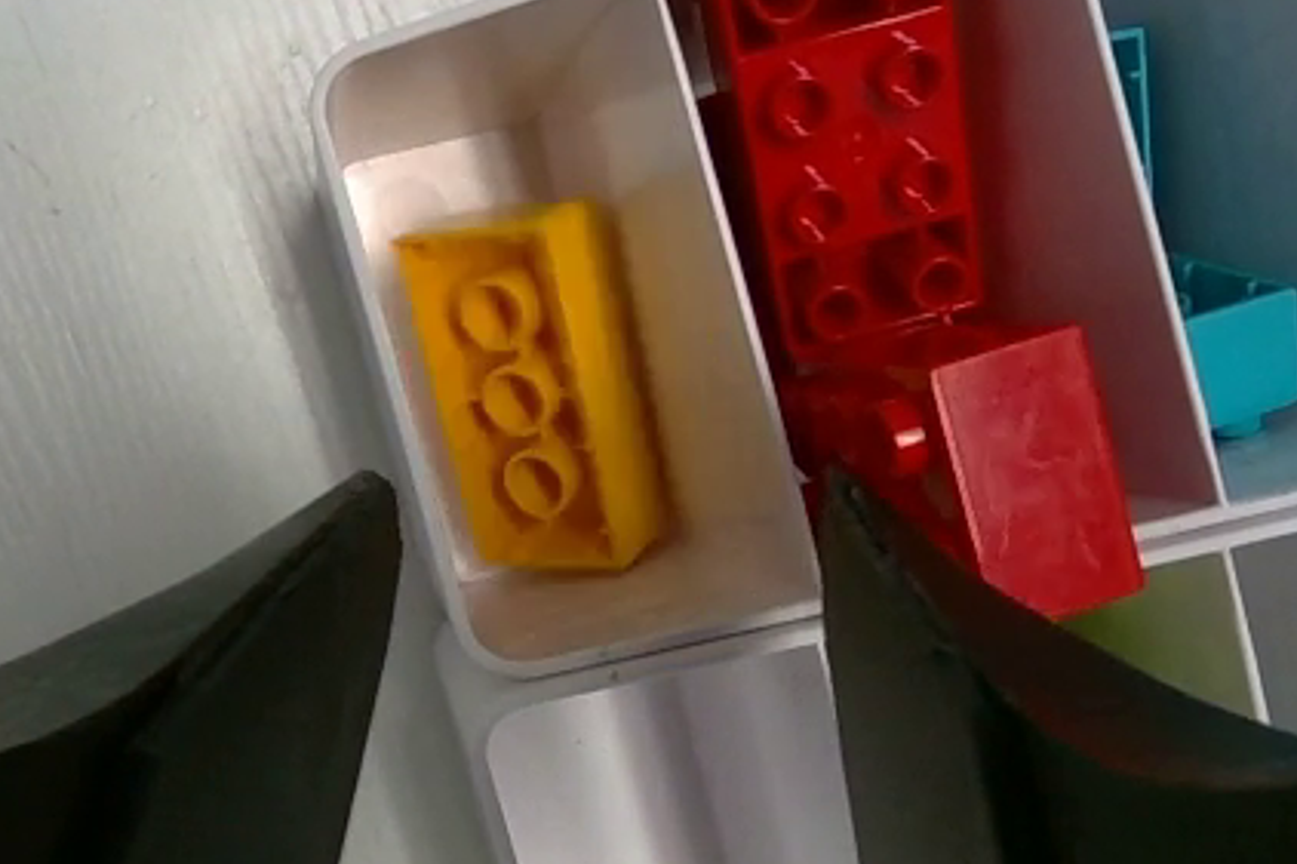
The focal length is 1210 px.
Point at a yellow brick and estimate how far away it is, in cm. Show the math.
Location: (517, 296)
Edges: (496, 219), (583, 565)
Size in the image = sqrt((583 - 496)^2 + (565 - 219)^2) = 357 px
Physical size: about 5.6 cm
Distance from the camera = focal length * physical size / size in the image = 1210 * 5.6 / 357 = 19.0 cm
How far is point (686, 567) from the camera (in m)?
0.195
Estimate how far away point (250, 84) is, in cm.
23.6
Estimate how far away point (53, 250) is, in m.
0.226
